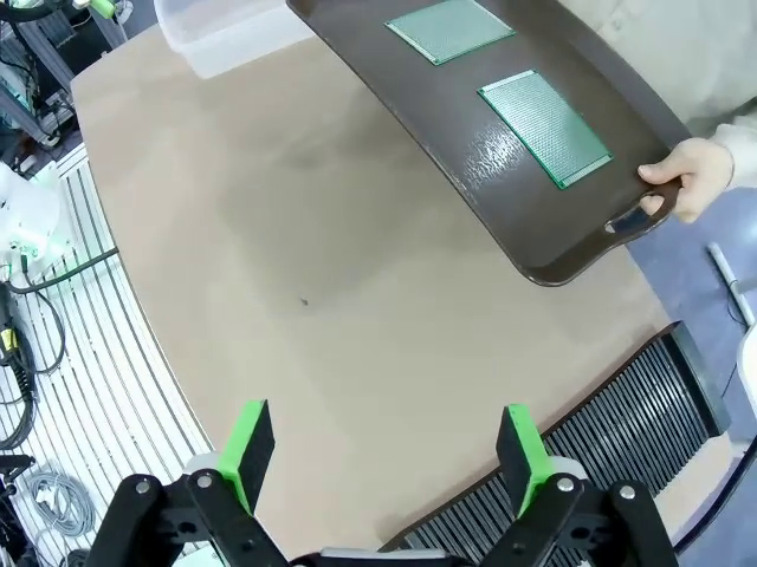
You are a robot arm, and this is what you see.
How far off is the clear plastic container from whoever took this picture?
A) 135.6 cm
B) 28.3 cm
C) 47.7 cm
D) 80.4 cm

C) 47.7 cm

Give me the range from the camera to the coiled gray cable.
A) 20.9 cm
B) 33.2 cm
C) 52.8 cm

C) 52.8 cm

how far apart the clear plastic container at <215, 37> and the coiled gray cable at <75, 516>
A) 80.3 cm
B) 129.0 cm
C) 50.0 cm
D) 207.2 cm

A) 80.3 cm

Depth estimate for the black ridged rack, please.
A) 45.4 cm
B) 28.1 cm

A) 45.4 cm

